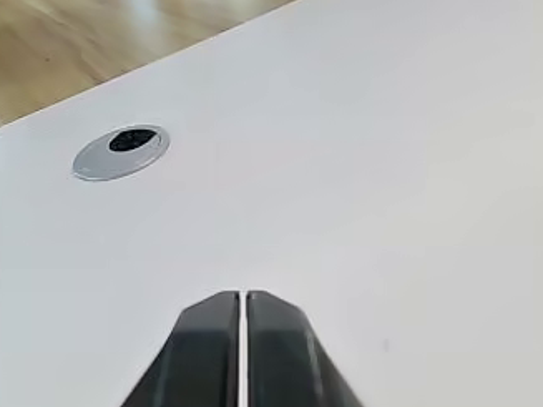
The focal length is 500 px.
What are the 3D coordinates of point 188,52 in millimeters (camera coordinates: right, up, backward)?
(-65, 116, -397)

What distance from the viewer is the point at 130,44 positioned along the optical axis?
1.578 ft

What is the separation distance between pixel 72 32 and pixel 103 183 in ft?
1.199

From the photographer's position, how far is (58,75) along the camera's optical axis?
1.467 feet

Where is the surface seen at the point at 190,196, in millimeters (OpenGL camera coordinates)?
(-38, 3, -231)

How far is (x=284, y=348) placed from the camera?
0.233 feet

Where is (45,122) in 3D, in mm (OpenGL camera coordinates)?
(-156, 56, -341)

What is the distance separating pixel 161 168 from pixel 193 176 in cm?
2.3

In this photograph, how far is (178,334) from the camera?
2.95 inches

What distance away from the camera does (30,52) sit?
0.519 m

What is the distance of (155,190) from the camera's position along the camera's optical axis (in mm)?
252

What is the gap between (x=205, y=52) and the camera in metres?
0.391

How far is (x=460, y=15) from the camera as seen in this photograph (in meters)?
0.335

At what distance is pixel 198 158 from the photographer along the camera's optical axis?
0.859ft
